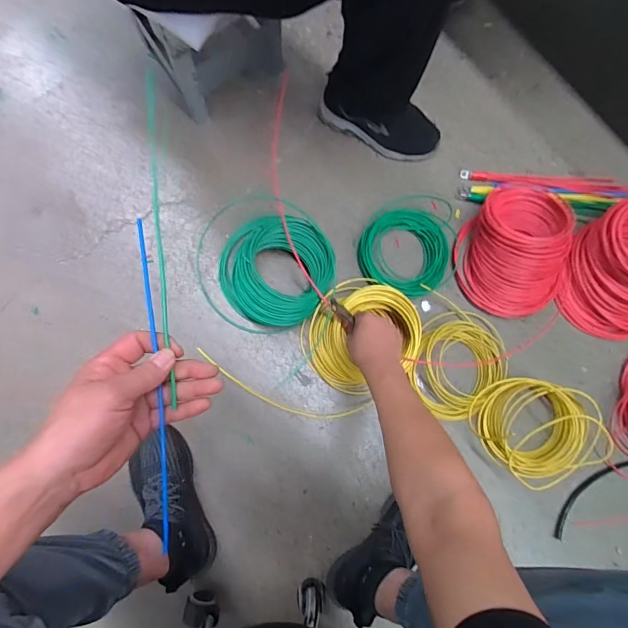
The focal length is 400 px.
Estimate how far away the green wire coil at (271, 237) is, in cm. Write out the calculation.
Edge pixels: (218, 271), (335, 271)
Actual size ~ 22.3 cm
Size in the image = 335 - 218 = 117 px
Distance = focal length * actual size / size in the image = 400 * 22.3 / 117 = 76.2 cm
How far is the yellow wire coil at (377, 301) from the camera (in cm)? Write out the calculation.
Edge pixels: (304, 336), (422, 336)
Actual size ~ 22.5 cm
Size in the image = 422 - 304 = 118 px
Distance = focal length * actual size / size in the image = 400 * 22.5 / 118 = 76.3 cm
